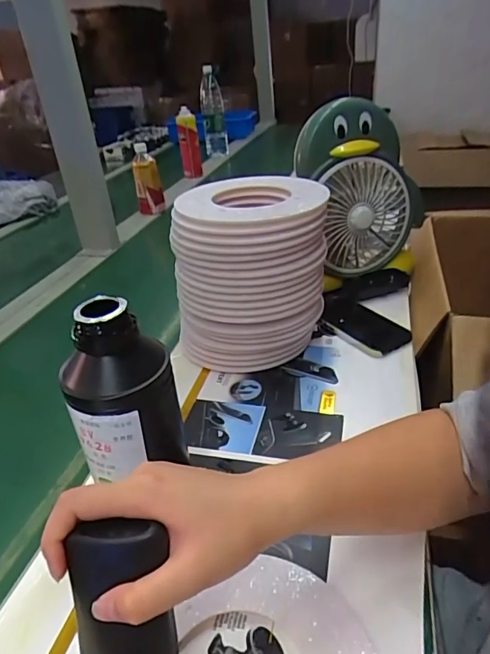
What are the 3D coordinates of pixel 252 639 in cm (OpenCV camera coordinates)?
(0.5, 23.4, 34.9)

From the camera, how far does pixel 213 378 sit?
0.63 meters

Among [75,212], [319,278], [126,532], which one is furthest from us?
[75,212]

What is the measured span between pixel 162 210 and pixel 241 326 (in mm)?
872

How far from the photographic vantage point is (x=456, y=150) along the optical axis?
6.921 ft

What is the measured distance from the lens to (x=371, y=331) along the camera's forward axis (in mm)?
829

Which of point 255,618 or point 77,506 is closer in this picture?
point 77,506

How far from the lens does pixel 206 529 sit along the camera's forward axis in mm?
253

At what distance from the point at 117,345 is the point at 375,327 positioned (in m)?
0.57

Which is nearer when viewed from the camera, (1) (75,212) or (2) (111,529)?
(2) (111,529)

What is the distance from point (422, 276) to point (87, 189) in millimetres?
800

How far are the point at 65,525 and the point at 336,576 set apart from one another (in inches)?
9.39

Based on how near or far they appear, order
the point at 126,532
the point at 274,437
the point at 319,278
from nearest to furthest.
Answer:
the point at 126,532, the point at 274,437, the point at 319,278

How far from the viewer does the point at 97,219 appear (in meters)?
1.20

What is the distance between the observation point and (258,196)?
2.123 ft

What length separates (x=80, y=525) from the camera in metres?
0.25

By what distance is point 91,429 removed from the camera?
0.36 m

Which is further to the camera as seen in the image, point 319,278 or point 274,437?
point 319,278

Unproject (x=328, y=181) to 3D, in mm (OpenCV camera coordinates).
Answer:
(129, -225, 720)

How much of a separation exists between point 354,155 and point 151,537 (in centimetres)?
63.7

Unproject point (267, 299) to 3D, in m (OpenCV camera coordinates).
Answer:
(0.027, -0.033, 0.559)

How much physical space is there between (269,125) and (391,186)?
197.2 cm

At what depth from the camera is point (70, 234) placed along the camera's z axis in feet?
5.16
